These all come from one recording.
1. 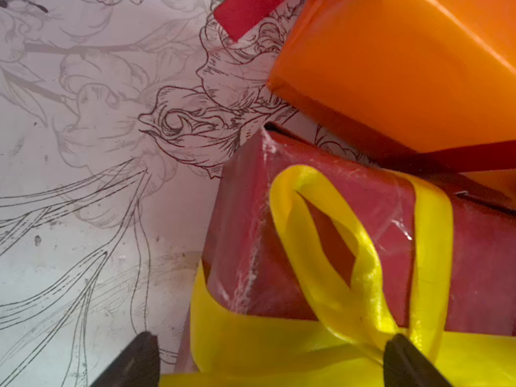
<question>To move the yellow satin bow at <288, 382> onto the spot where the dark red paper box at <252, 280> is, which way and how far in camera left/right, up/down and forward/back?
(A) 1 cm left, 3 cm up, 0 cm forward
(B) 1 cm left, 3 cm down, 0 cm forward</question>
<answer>A</answer>
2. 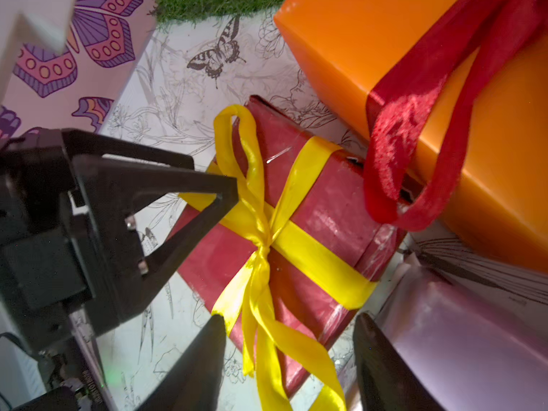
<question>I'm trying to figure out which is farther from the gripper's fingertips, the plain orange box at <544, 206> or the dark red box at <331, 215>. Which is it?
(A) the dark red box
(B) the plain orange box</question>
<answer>B</answer>
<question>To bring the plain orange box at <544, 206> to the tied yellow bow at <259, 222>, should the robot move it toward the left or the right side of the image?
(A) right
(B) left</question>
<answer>B</answer>
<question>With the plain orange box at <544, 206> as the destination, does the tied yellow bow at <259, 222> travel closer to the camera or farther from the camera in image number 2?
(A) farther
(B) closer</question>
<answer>B</answer>
